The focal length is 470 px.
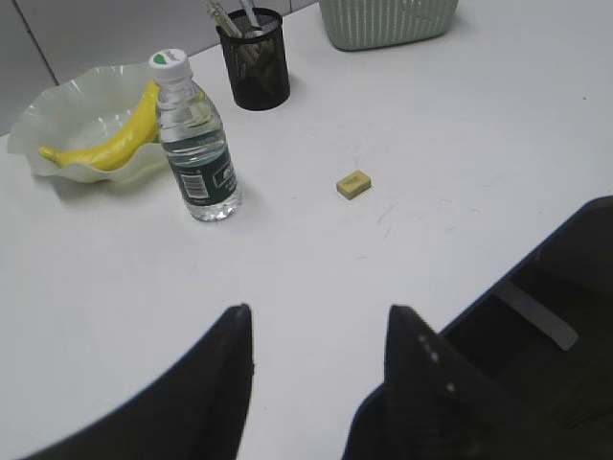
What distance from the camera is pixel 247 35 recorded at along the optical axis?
0.575m

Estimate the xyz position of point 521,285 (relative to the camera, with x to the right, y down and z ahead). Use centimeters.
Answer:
(56.0, 18.9, 123.8)

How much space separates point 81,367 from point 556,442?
40.0cm

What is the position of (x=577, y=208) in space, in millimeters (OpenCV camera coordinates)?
(260, -4, 458)

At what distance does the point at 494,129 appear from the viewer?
1.803 feet

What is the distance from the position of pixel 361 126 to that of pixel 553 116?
222mm

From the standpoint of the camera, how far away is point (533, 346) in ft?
3.679

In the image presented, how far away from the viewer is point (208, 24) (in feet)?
2.407

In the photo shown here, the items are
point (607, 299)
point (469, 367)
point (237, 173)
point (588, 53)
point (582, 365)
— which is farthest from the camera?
point (607, 299)

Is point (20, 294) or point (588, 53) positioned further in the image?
point (588, 53)

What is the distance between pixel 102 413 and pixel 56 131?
14.63 inches

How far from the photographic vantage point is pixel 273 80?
60.1 cm

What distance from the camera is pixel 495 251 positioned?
43.3 centimetres

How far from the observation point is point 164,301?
1.396ft

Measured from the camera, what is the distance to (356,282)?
422 millimetres

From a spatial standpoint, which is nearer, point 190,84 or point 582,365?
point 190,84

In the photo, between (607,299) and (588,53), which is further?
(607,299)

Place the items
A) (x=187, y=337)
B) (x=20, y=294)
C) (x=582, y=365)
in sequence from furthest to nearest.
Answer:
1. (x=582, y=365)
2. (x=20, y=294)
3. (x=187, y=337)

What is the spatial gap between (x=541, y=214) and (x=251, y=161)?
0.312 metres

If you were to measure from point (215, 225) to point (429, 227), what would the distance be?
215mm

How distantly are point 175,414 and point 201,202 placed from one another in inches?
15.87

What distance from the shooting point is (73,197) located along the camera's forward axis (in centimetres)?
53.3

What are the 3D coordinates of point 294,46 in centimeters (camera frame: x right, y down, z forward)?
(-1.9, -25.7, 73.1)
